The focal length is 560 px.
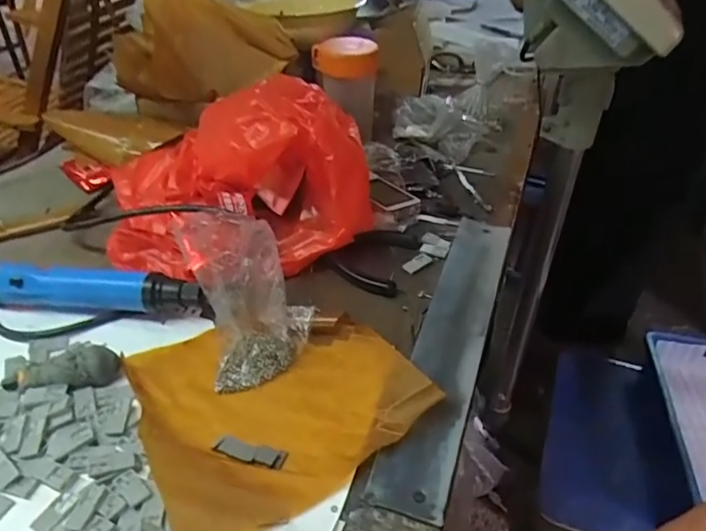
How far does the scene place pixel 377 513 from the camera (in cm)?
35.0

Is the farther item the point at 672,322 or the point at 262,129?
the point at 672,322

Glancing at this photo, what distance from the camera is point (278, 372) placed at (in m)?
0.443

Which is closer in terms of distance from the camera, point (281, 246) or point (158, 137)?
point (281, 246)

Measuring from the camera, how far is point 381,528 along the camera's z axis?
13.55 inches

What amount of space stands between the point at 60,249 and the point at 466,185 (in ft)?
1.520

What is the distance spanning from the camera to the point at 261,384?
435mm

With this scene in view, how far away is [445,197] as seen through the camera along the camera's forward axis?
656 mm

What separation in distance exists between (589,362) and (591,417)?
0.134m

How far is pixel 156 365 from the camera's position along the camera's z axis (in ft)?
1.466

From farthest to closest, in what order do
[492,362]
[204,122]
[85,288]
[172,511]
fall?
[492,362]
[204,122]
[85,288]
[172,511]

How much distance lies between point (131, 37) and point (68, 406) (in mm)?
661

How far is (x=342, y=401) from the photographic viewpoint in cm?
42.0

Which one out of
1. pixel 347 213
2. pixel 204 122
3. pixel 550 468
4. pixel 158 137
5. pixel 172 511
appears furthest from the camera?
pixel 550 468

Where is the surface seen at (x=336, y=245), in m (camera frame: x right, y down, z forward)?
(-0.016, -0.020, 0.539)

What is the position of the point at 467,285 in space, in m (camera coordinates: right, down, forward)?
(0.106, 0.018, 0.520)

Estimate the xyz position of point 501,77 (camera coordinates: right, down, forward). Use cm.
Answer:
(22.2, -28.0, 84.2)

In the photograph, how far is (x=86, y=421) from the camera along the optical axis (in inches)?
15.67

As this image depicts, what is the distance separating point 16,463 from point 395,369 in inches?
10.45

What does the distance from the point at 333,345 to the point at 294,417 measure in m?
0.076

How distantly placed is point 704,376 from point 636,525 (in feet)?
1.212

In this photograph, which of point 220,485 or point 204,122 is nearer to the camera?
point 220,485

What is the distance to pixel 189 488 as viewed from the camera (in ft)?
1.146
